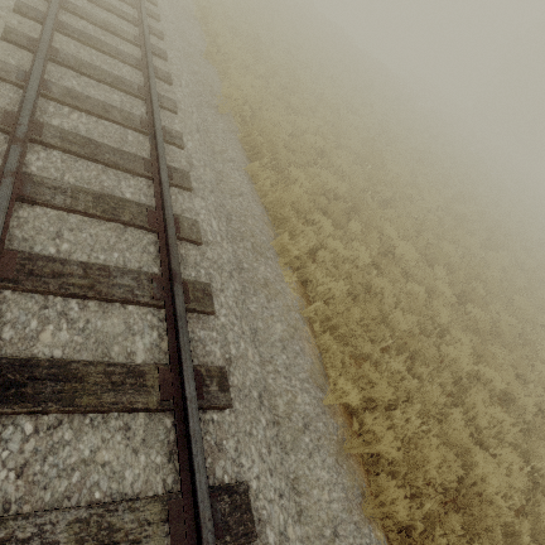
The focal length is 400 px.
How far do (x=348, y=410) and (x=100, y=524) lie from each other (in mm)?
3488

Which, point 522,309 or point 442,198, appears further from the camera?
point 442,198

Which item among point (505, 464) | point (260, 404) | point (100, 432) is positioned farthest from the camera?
point (505, 464)

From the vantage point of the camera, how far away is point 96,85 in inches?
254

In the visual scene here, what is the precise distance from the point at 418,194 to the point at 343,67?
13.9m

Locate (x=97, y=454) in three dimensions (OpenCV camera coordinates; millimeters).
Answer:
(-1240, 1312, 3056)

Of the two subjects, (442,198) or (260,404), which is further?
(442,198)

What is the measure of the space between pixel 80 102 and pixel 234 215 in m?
2.55

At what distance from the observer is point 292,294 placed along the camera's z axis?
19.5 feet

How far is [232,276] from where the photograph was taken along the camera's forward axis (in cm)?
524

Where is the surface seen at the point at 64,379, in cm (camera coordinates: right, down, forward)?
(-156, 81, 324)

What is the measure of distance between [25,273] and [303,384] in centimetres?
299

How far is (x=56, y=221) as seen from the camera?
4283 mm

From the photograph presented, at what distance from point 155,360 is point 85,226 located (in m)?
1.68

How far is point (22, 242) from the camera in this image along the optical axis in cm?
393

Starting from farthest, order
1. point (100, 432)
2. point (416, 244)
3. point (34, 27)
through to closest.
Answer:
point (416, 244) > point (34, 27) > point (100, 432)

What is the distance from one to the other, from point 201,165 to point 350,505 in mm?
5138

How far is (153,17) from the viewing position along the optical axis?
9.80 meters

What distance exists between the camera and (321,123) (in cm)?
1259

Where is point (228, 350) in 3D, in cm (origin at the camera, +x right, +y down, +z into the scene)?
(-44, 81, 431)

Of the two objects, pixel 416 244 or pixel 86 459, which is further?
pixel 416 244
